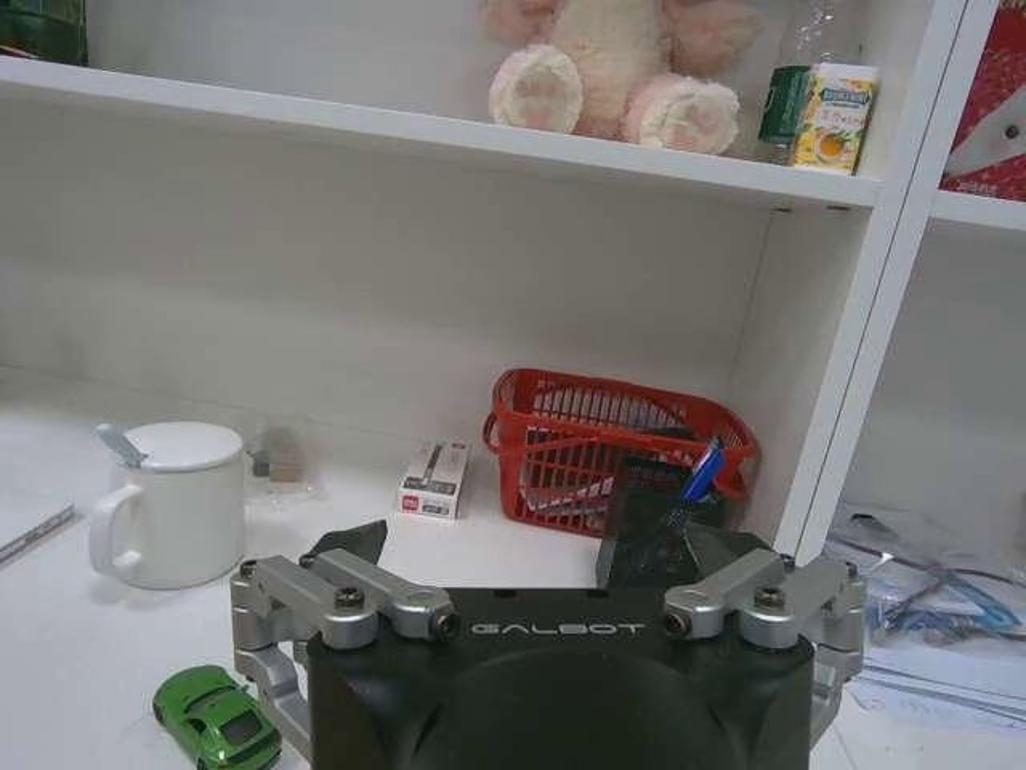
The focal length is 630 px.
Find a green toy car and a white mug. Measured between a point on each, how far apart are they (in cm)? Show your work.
Green toy car: at (204, 709), depth ≈ 32.1 cm
White mug: at (169, 530), depth ≈ 42.8 cm
Difference in the image plane ≈ 10.2 cm
Depth difference = 42.8 - 32.1 = 10.7 cm
Straight-line distance = √(difference in the image plane² + depth difference²) = √(10.2² + 10.7²) = 14.8 cm
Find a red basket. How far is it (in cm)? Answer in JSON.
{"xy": [568, 429], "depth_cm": 55.2}
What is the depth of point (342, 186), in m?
0.70
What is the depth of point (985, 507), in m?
0.72
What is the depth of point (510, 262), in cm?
70.5
